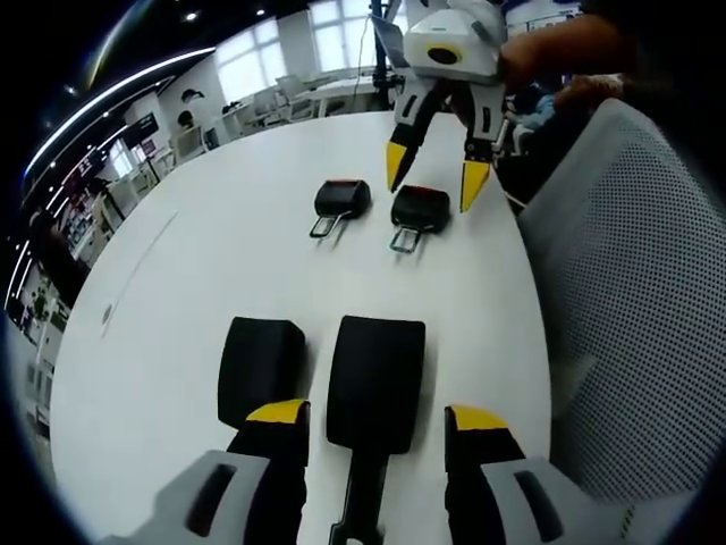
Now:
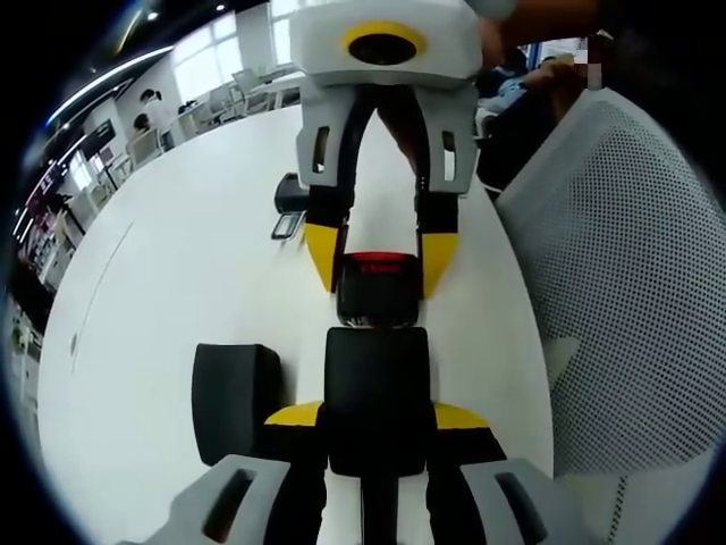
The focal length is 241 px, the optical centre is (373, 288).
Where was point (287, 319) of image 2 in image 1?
[316, 306]
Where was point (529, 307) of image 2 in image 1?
[539, 314]
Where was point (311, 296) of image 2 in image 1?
[339, 288]
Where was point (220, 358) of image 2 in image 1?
[253, 330]
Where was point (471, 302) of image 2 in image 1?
[483, 305]
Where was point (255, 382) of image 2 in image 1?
[280, 352]
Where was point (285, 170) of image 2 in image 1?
[325, 177]
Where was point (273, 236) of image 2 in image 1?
[311, 235]
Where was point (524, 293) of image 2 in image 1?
[536, 301]
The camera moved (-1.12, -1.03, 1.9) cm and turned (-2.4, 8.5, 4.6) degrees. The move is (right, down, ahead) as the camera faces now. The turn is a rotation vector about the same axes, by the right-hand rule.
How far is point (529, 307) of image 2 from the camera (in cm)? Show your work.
In image 1: (539, 314)
Lens distortion: too large to triangulate
Depth by eye ≈ 15.7 cm
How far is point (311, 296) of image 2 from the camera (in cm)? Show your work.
In image 1: (339, 288)
Lens distortion: small
Corrected for the turn = (339, 288) rotated by (2.4, -8.5, -4.6) degrees = (301, 282)
Parallax in y = 282 - 296 = -14 px
Pixels from centre = 282 - 288 = -6 px
Depth = (focal length · move down - pixels from centre · move ahead) / parallax = (241 · (-1.03) - (-6) · 1.9) / (-14) = (-248.23 - (-11.4)) / (-14) = -236.83 / (-14) = 16.9 cm
